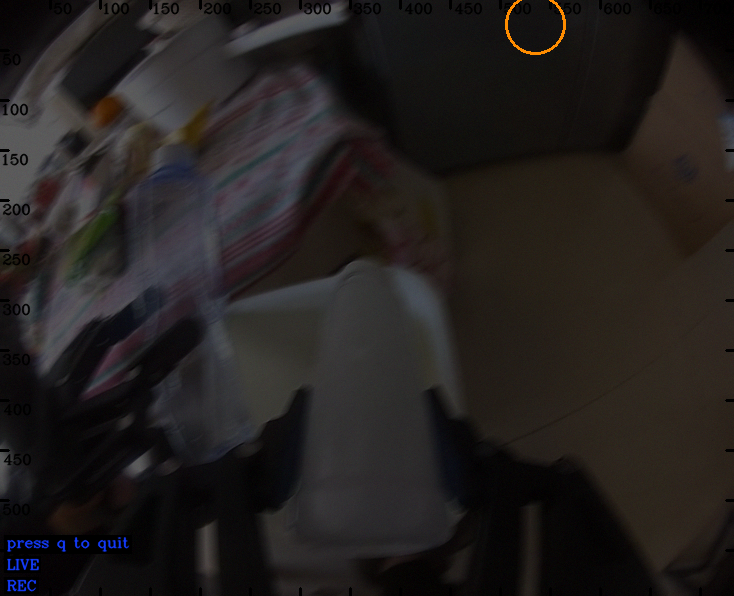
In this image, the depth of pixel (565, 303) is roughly 0.427 metres.
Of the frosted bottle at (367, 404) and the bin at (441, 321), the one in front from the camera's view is the frosted bottle.
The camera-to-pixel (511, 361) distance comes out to 0.426 metres.
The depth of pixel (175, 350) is 0.123 metres.
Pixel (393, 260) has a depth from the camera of 0.361 metres.
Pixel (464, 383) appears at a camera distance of 0.435 metres.
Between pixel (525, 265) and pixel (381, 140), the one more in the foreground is pixel (381, 140).
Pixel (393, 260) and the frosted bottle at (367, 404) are 0.290 metres apart.
